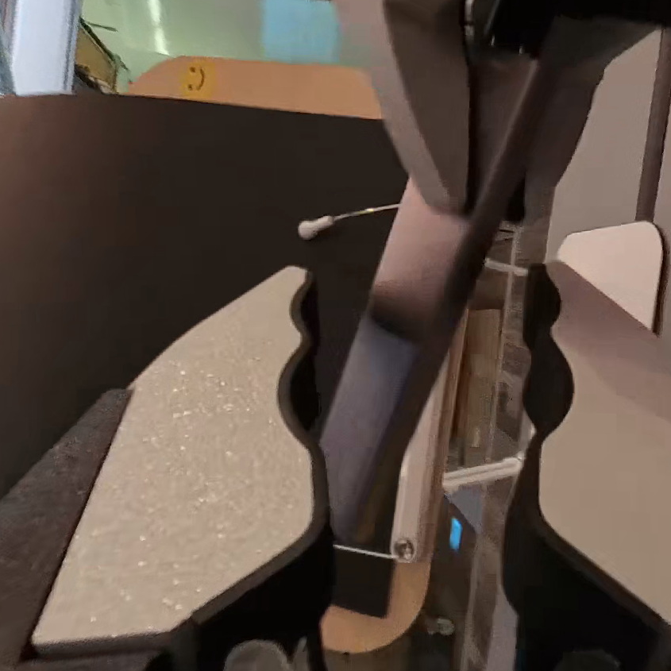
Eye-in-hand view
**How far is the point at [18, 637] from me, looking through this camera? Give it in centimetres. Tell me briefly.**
6.8 cm, roughly.

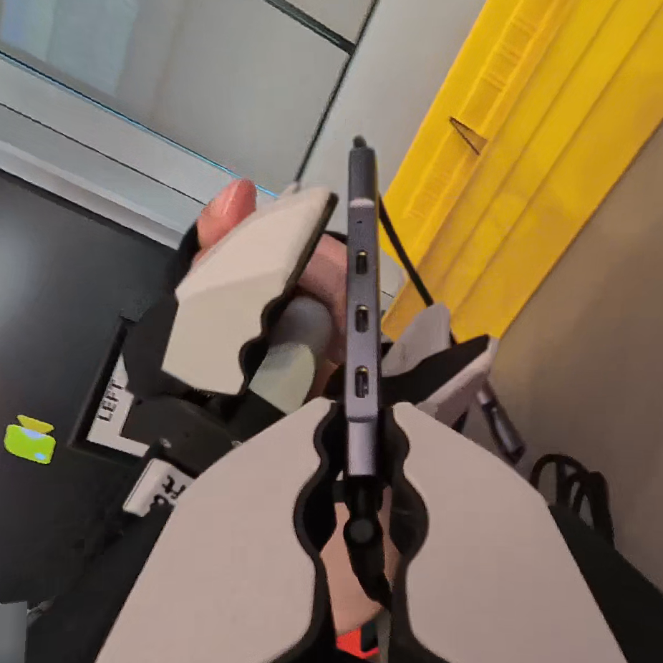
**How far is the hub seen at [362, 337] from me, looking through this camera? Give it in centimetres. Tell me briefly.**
13.2 cm, roughly.

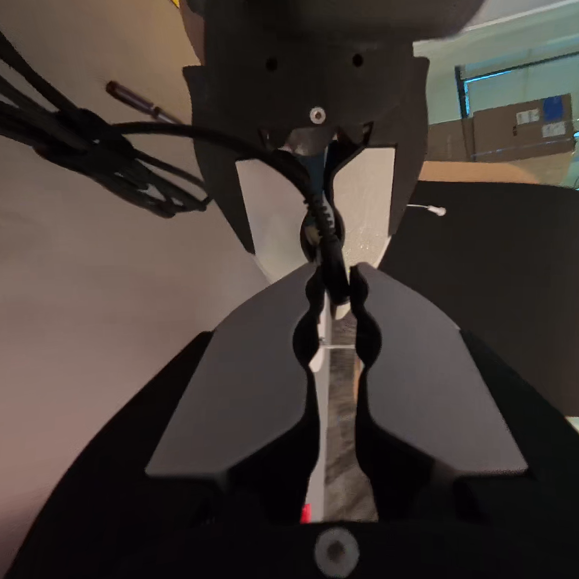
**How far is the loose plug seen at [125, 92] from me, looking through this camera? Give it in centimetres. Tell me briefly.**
32.5 cm, roughly.

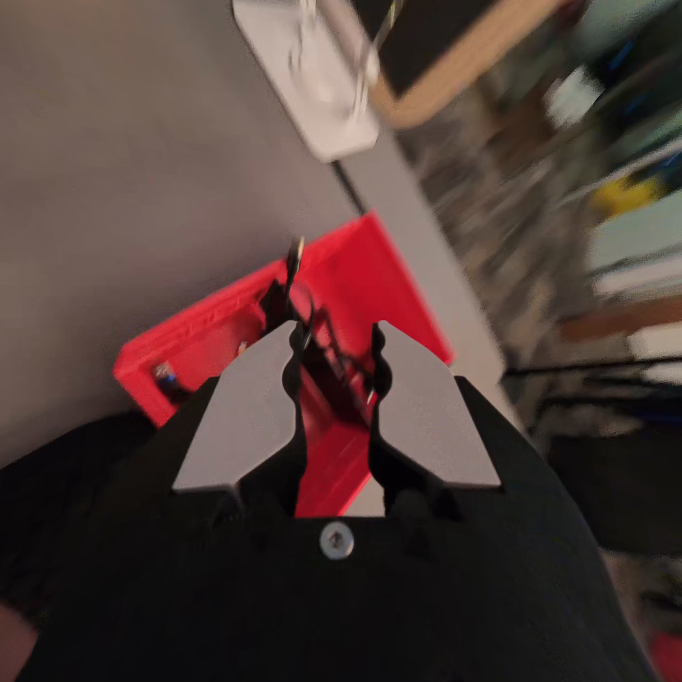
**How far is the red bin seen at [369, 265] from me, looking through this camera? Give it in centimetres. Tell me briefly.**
37.2 cm, roughly.

